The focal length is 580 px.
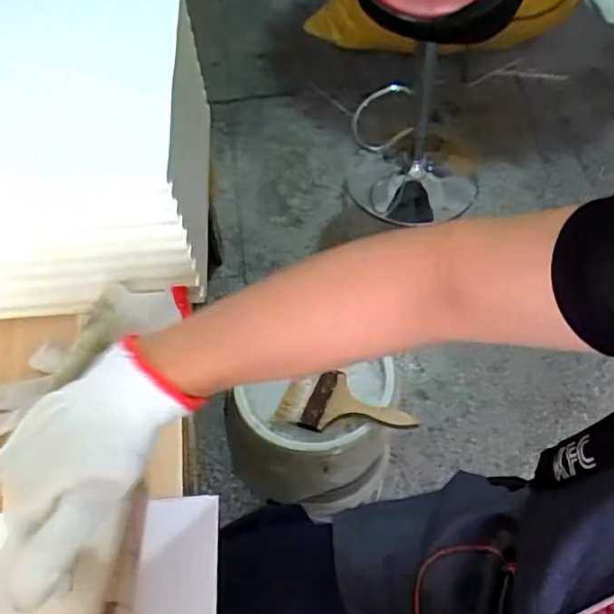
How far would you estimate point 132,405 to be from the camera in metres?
0.32

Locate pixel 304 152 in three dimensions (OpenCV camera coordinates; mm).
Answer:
(-1, -473, 1914)

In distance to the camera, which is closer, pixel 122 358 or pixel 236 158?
pixel 122 358

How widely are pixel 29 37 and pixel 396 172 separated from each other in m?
1.36

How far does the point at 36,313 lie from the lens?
50.8 centimetres

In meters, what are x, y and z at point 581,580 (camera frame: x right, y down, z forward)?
(0.149, 0.148, 0.288)

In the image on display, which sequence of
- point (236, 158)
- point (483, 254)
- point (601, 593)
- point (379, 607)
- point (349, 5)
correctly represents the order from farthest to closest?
1. point (349, 5)
2. point (236, 158)
3. point (379, 607)
4. point (483, 254)
5. point (601, 593)

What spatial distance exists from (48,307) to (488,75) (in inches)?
81.82

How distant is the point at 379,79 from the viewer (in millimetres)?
2235

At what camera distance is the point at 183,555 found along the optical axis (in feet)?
1.29

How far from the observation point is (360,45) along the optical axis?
2.26 meters

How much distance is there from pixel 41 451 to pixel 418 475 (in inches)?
41.57

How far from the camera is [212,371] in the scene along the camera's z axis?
336 millimetres

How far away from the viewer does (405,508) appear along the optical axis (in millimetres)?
550

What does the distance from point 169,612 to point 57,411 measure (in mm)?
161

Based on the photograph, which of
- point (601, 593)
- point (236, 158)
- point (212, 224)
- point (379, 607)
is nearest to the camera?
point (601, 593)

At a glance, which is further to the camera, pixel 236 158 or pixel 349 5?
pixel 349 5

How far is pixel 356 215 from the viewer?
1736 mm

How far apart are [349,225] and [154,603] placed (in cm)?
141.0

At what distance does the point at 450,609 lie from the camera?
1.500ft

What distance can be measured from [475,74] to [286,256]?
1042 millimetres

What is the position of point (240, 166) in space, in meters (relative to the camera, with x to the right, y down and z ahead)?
(-0.202, -0.428, 1.919)

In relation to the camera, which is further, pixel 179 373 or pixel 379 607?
pixel 379 607
